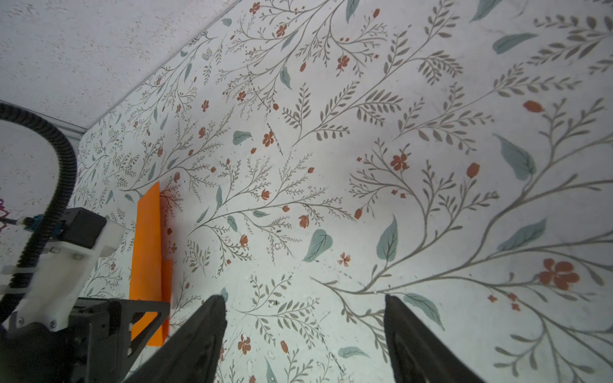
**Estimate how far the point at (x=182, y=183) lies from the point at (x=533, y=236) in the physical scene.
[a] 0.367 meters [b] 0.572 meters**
a

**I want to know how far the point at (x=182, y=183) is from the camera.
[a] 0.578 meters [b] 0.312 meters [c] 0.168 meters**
b

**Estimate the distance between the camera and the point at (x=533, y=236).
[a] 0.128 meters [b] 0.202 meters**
a

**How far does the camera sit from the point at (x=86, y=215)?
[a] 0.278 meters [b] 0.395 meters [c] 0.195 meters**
c

